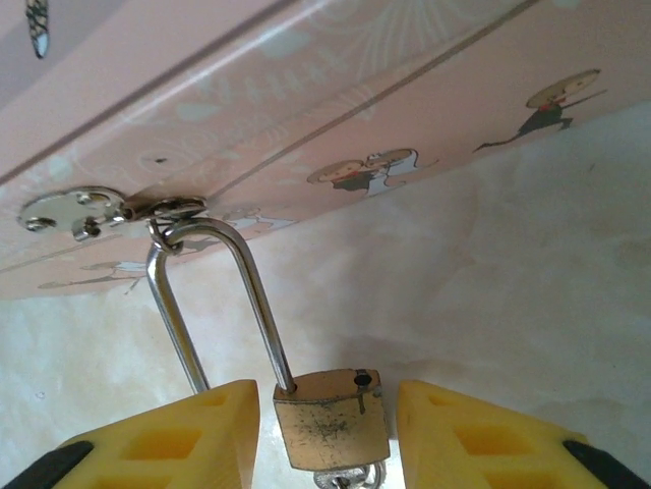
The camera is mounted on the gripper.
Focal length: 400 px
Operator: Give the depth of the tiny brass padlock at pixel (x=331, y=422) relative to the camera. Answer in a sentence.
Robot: The depth is 0.108 m.
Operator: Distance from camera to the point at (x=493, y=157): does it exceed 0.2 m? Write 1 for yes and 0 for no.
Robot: 0
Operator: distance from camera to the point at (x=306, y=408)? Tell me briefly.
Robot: 0.107 m or so.
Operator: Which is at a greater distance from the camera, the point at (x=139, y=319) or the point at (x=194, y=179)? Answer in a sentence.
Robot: The point at (x=139, y=319) is further.
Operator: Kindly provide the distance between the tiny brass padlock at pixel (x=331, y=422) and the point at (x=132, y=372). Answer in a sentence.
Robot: They're about 0.108 m apart.
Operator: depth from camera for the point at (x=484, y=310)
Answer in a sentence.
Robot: It's roughly 0.111 m from the lens.
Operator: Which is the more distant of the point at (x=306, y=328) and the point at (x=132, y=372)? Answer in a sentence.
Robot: It would be the point at (x=132, y=372).
